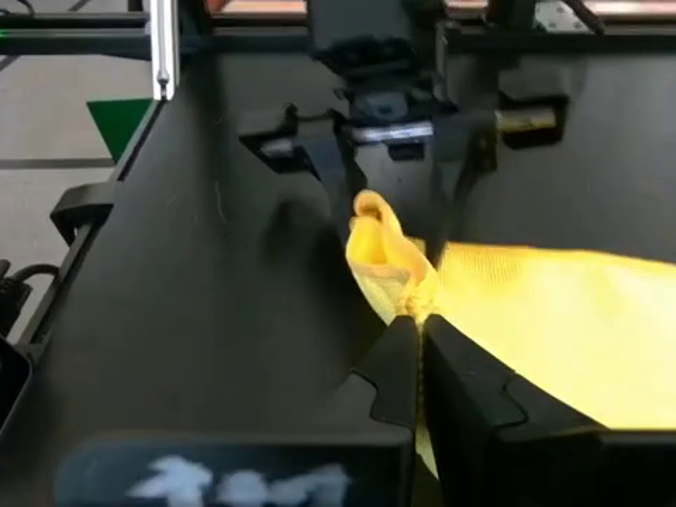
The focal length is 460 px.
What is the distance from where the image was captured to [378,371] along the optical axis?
74 millimetres

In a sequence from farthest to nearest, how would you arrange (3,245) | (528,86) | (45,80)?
1. (45,80)
2. (3,245)
3. (528,86)

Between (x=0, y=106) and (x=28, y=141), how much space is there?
0.386 metres

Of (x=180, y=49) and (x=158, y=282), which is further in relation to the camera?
(x=180, y=49)

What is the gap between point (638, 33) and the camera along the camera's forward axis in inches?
19.88

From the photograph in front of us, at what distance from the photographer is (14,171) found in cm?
180.7

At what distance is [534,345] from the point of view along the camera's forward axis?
0.218m

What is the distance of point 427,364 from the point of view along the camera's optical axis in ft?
0.282

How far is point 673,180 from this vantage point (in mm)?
325

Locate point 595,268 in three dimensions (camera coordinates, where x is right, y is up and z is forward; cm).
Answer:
(14.3, -0.8, 24.5)

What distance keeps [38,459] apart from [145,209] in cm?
16.4

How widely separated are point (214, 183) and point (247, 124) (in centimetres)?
7.3

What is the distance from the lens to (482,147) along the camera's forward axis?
0.792 feet

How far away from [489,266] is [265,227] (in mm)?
141

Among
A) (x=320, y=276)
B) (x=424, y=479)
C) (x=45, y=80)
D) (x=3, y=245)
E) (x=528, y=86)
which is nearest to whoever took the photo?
(x=424, y=479)

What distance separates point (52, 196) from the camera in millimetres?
1691

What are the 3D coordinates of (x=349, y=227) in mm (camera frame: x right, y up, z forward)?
(7, 14, 247)

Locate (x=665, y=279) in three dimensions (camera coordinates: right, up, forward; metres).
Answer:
(0.181, -0.014, 0.238)

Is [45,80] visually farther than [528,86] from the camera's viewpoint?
Yes

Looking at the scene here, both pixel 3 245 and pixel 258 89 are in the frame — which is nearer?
pixel 258 89

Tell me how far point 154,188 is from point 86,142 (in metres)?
1.901

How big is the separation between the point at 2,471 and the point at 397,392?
8.05 inches

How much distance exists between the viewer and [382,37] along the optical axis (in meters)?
0.201
